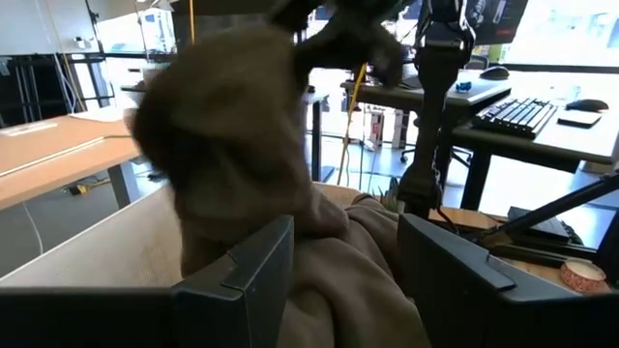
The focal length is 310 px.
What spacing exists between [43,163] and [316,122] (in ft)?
5.438

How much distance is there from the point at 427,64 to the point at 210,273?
0.592 meters

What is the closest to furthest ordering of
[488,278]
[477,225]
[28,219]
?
[488,278]
[477,225]
[28,219]

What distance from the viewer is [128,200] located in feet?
4.993

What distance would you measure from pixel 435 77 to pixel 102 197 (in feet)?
8.867

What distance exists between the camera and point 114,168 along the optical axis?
4.720 ft

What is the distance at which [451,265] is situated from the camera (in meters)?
0.072

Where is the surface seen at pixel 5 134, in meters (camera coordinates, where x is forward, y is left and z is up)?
(1.260, 1.247, 0.170)

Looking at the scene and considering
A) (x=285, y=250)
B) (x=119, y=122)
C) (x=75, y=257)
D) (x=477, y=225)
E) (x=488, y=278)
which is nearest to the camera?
(x=488, y=278)

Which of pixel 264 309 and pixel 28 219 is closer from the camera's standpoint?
pixel 264 309

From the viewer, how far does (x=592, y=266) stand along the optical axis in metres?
0.614

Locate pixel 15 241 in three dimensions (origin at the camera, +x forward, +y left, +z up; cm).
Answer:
(192.5, 184.1, -40.1)

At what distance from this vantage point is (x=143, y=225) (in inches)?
17.57

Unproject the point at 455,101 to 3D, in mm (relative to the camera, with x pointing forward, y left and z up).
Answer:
(997, -457, 239)

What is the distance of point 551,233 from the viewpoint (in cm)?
70.3

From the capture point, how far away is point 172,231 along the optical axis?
50.7 centimetres

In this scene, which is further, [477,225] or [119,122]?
[119,122]

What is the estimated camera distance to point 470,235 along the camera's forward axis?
2.336 feet

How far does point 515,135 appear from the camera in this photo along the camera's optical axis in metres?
1.025

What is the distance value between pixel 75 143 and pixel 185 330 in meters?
1.451

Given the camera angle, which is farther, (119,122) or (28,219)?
(28,219)

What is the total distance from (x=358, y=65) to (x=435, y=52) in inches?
13.05

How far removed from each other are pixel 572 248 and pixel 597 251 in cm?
4.0
